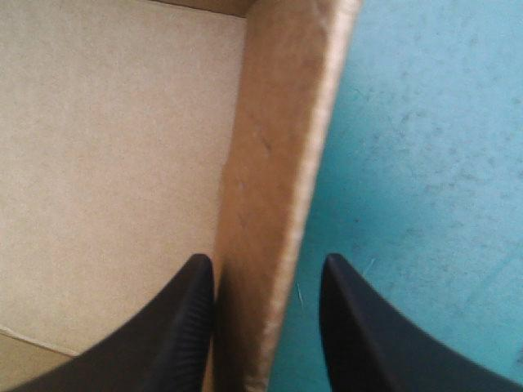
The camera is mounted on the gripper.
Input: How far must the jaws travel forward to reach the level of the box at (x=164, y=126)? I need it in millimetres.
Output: 74 mm from the fingertips.
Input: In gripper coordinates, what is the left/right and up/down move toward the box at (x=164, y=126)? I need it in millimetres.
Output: It's 44 mm to the left and 31 mm up.
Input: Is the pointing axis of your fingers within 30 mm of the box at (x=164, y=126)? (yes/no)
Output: no
